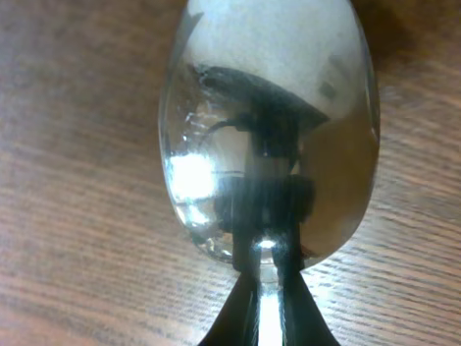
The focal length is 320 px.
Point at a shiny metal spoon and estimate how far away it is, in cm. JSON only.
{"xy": [269, 115], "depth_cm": 6.9}
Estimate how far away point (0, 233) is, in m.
0.087
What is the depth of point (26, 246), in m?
0.089
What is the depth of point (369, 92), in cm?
6.9
